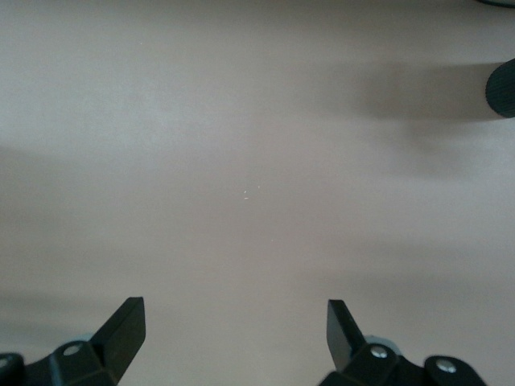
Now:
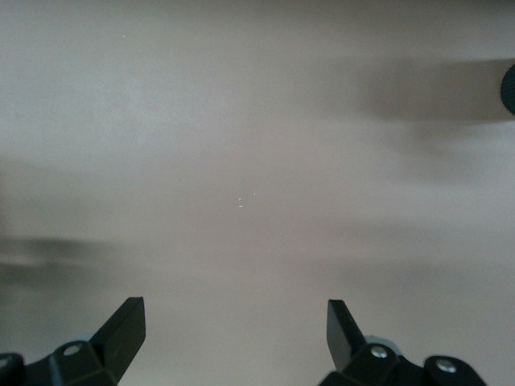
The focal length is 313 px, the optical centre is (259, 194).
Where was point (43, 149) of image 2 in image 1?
[65, 146]
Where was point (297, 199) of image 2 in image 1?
[298, 192]
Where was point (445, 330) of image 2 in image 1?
[438, 317]
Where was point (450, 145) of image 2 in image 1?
[440, 143]
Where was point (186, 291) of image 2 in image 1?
[194, 279]
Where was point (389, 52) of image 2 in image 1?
[383, 57]
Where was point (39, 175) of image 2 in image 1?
[60, 170]
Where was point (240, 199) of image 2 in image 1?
[245, 192]
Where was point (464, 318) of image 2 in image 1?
[457, 305]
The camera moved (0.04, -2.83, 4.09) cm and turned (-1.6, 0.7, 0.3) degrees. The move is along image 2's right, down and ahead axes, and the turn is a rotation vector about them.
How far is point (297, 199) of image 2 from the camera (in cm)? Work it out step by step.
In image 1: (298, 192)
Lens distortion: small
Corrected for the turn = (298, 192) rotated by (1.6, -0.7, -0.3) degrees = (294, 183)
Disparity in y = 183 - 199 = -16 px
Pixels from centre = 183 - 194 = -11 px
Depth = (focal length × move down - pixels from centre × move ahead) / disparity = (313 × (-2.83) - (-11) × 4.09) / (-16) = (-885.79 - (-44.99)) / (-16) = -840.8 / (-16) = 52.5 cm
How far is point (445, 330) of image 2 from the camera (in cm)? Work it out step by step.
In image 1: (438, 317)
Lens distortion: small
Corrected for the turn = (438, 317) rotated by (1.6, -0.7, -0.3) degrees = (432, 305)
Disparity in y = 305 - 330 = -25 px
Pixels from centre = 305 - 194 = 111 px
Depth = (focal length × move down - pixels from centre × move ahead) / disparity = (313 × (-2.83) - 111 × 4.09) / (-25) = (-885.79 - 453.99) / (-25) = -1339.78 / (-25) = 53.6 cm
